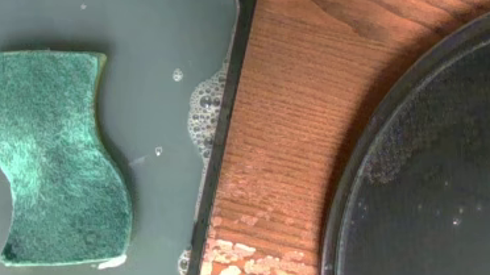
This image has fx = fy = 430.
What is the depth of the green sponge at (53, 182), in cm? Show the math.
True size: about 11.1 cm
Opposite edges: (29, 50), (69, 263)
Size in pixels = sqrt((69 - 29)^2 + (263 - 50)^2) = 217 px
Distance = focal length * true size / size in pixels = 430 * 11.1 / 217 = 22.0 cm
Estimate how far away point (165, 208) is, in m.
0.259
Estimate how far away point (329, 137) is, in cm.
27.6
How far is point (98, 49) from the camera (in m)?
0.251
